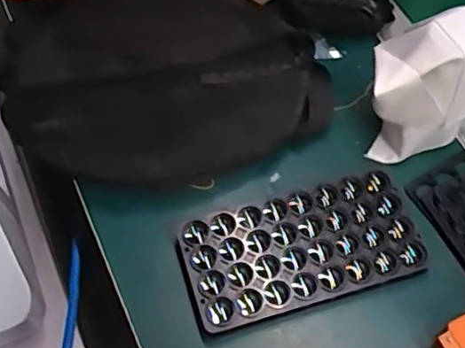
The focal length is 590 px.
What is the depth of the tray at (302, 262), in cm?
49.8
